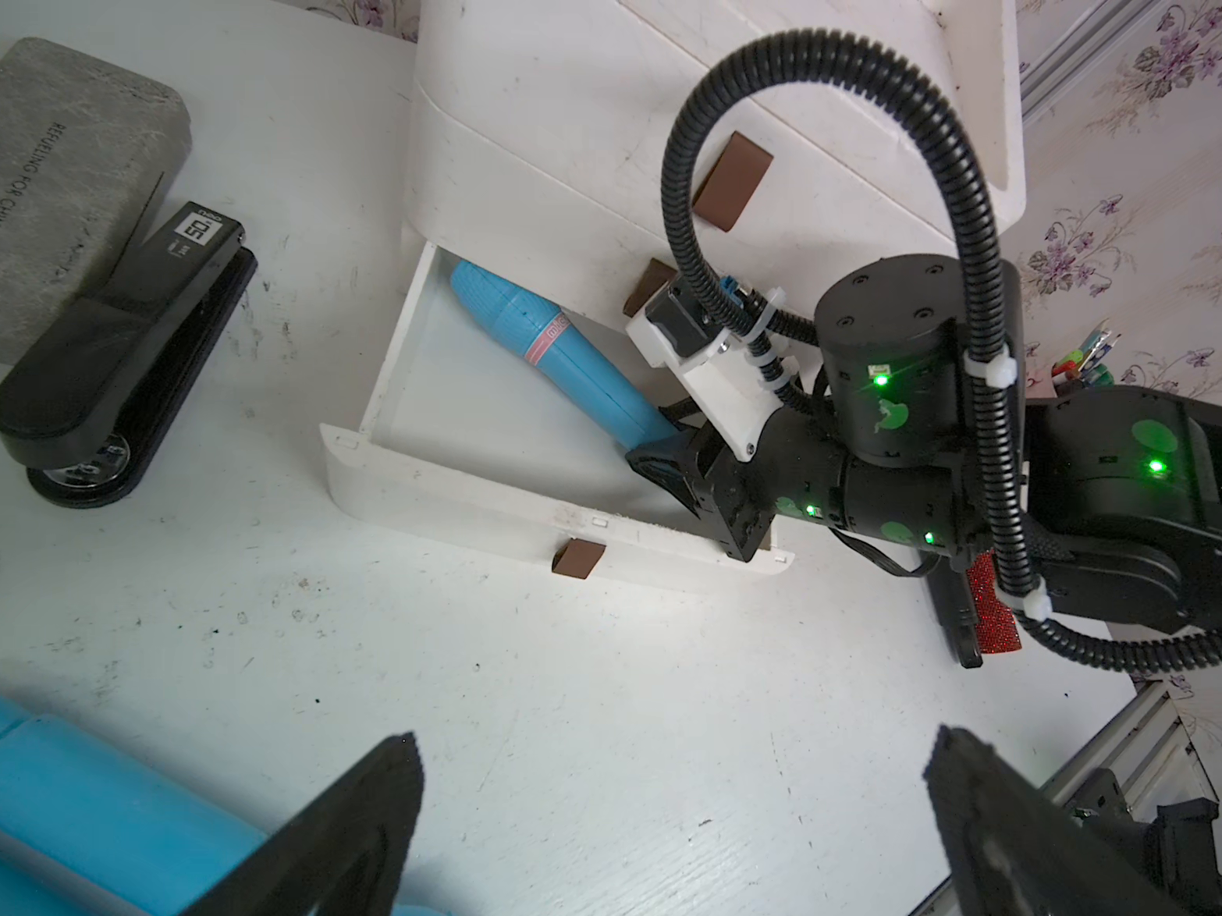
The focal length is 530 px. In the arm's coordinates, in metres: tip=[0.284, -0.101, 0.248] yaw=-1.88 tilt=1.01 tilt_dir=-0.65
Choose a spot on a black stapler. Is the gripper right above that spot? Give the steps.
Black stapler: at (126, 356)
Spot straight below the gripper: (475, 742)
Gap right in the image ≈ -0.174 m
Gap up in the image ≈ 0.141 m
Image right, in the arm's axes = (cos(yaw), sin(yaw)) = (cos(-1.88), sin(-1.88)) = (-0.304, -0.953)
Image up, in the arm's axes = (-sin(yaw), cos(yaw)) = (0.953, -0.304)
Move = gap right × image right + gap up × image up = -0.174 × (-0.304, -0.953) + 0.141 × (0.953, -0.304) = (0.187, 0.123) m
Goal = tip + move = (0.284, -0.101) + (0.187, 0.123) = (0.471, 0.022) m
Distance to move = √(0.187² + 0.123²) = 0.224 m
Lined up (within 0.02 m)? 0.224 ≥ 0.02, so no
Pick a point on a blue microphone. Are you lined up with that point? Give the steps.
Blue microphone: at (556, 356)
Spot straight below the gripper: (475, 742)
Gap right in the image ≈ 0.007 m
Gap up in the image ≈ 0.196 m
Image right, in the arm's axes = (cos(yaw), sin(yaw)) = (cos(-1.88), sin(-1.88)) = (-0.304, -0.953)
Image up, in the arm's axes = (-sin(yaw), cos(yaw)) = (0.953, -0.304)
Move = gap right × image right + gap up × image up = 0.007 × (-0.304, -0.953) + 0.196 × (0.953, -0.304) = (0.185, -0.066) m
Goal = tip + move = (0.284, -0.101) + (0.185, -0.066) = (0.469, -0.167) m
Distance to move = √(0.185² + (-0.066)²) = 0.196 m
Lined up (within 0.02 m)? 0.196 ≥ 0.02, so no
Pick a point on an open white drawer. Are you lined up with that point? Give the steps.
Open white drawer: at (444, 495)
Spot straight below the gripper: (475, 742)
Gap right in the image ≈ -0.041 m
Gap up in the image ≈ 0.102 m
Image right, in the arm's axes = (cos(yaw), sin(yaw)) = (cos(-1.88), sin(-1.88)) = (-0.304, -0.953)
Image up, in the arm's axes = (-sin(yaw), cos(yaw)) = (0.953, -0.304)
Move = gap right × image right + gap up × image up = -0.041 × (-0.304, -0.953) + 0.102 × (0.953, -0.304) = (0.110, 0.008) m
Goal = tip + move = (0.284, -0.101) + (0.110, 0.008) = (0.394, -0.093) m
Distance to move = √(0.110² + 0.008²) = 0.110 m
Lined up (within 0.02 m)? 0.110 ≥ 0.02, so no
